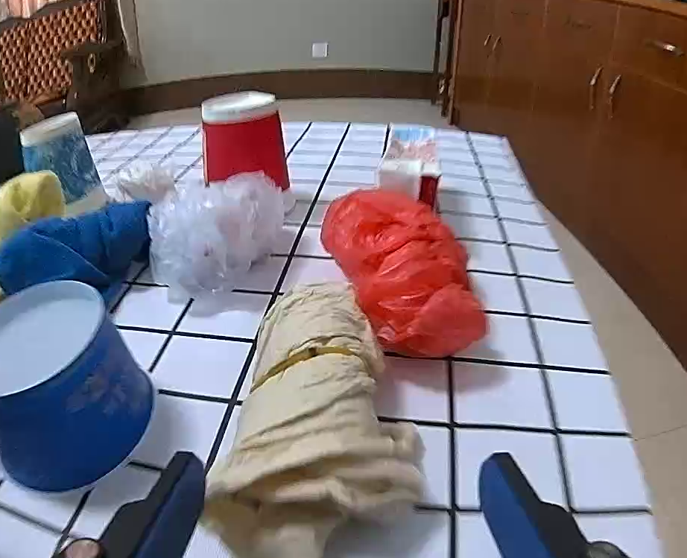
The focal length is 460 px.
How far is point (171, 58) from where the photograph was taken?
2.31 meters

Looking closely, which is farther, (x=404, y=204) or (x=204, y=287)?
(x=204, y=287)

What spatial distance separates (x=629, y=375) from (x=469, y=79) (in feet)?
5.20

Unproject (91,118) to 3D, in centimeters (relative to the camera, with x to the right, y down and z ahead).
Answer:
(-121.1, -81.9, 189.2)

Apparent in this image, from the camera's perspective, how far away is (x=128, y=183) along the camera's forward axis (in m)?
0.31

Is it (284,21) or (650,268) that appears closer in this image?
(650,268)

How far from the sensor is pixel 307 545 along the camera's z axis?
0.12m

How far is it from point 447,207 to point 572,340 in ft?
0.50

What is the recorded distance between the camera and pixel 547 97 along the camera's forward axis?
1323mm

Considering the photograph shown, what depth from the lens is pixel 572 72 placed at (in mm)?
1159

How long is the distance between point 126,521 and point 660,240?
115.5 centimetres

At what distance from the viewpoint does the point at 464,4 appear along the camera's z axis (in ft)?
5.99

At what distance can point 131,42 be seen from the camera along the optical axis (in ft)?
7.11

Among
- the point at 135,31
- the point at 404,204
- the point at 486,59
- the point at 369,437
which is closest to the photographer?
the point at 369,437

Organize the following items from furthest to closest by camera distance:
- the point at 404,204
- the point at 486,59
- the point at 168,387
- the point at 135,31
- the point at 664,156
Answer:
1. the point at 135,31
2. the point at 486,59
3. the point at 664,156
4. the point at 404,204
5. the point at 168,387

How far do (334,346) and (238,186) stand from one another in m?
0.13

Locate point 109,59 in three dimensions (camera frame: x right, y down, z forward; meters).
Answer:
(-1.272, -1.257, 2.087)

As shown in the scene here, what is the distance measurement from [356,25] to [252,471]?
8.825ft

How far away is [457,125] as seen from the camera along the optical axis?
215.5 cm

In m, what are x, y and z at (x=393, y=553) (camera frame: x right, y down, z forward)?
(0.017, 0.088, 0.128)

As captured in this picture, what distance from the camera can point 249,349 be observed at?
210 mm

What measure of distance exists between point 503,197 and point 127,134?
0.48m

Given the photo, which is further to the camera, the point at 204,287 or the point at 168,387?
the point at 204,287
